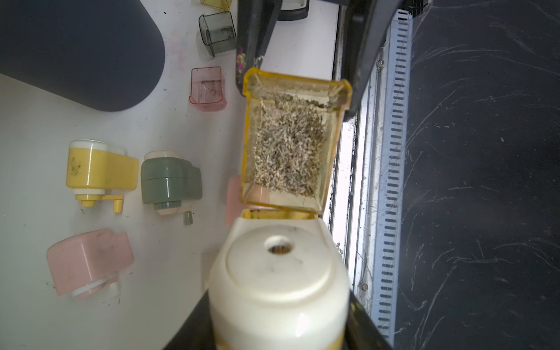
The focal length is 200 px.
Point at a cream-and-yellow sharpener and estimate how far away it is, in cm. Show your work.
Pixel: (100, 170)
Opposite edges: (97, 200), (107, 144)
Size in the image = √((107 - 97)² + (200 - 144)²) = 57 px
Physical size ≈ 7.6 cm
Distance = focal length × physical size / size in the image = 200 × 7.6 / 57 = 26.7 cm
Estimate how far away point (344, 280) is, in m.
0.068
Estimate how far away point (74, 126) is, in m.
0.350
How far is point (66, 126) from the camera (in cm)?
35.1
